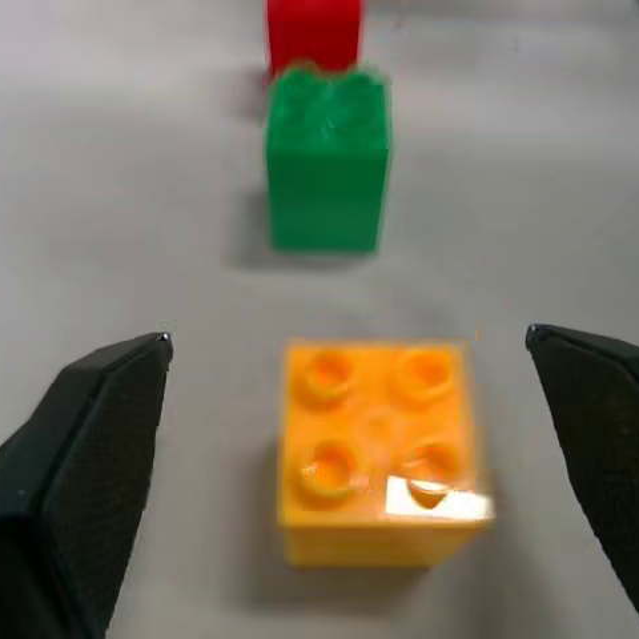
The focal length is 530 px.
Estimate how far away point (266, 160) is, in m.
0.129
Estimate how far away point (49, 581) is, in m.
0.059
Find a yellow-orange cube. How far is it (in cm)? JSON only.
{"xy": [378, 454], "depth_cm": 8.6}
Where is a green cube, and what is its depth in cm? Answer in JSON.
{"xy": [328, 160], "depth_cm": 12.8}
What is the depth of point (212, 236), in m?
0.149
